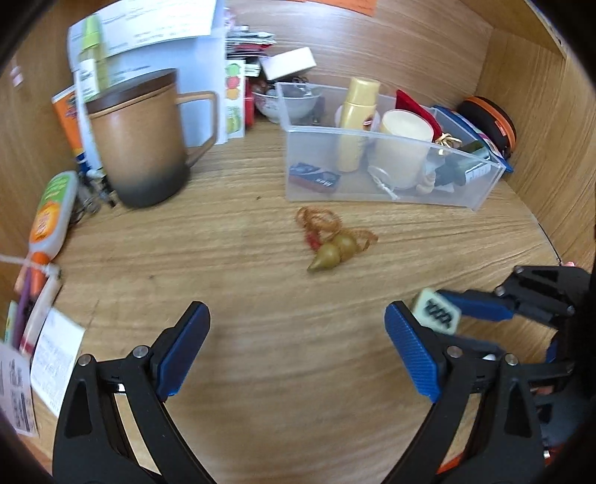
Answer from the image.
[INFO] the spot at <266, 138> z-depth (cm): 28
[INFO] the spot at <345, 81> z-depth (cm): 34
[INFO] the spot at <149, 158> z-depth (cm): 15
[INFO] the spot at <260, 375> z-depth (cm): 11
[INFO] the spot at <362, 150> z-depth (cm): 16
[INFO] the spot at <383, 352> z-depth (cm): 12
